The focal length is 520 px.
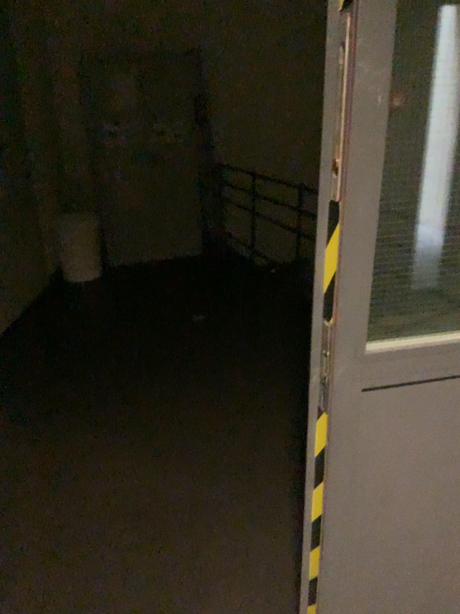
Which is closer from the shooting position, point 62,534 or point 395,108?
point 395,108

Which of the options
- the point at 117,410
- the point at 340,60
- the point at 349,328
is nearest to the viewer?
the point at 340,60

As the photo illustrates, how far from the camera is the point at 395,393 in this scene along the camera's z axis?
1.07 metres

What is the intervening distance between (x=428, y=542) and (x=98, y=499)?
136 cm

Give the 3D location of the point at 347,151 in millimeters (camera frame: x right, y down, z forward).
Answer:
(195, -246, 854)

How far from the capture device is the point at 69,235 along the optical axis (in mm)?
4656

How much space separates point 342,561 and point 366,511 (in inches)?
5.9

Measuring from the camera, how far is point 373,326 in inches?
40.3

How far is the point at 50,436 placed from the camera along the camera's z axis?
2.54 m

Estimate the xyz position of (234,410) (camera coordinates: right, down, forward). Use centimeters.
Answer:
(3, 58, 272)

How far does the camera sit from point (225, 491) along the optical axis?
7.07ft

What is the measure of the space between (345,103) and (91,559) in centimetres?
173

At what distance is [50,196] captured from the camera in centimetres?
493

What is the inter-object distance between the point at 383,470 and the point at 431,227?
1.75 feet

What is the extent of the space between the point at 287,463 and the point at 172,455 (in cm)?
53

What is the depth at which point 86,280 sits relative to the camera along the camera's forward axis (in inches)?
187

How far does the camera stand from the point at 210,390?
291cm

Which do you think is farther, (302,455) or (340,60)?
(302,455)

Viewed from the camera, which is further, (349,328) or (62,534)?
(62,534)

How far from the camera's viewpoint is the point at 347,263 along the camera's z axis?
0.93 meters

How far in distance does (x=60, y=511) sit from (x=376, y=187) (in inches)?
71.4

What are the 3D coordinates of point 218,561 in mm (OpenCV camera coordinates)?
(-39, 916, 1820)

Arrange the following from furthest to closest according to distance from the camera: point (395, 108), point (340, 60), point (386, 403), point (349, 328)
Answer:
point (386, 403), point (349, 328), point (395, 108), point (340, 60)
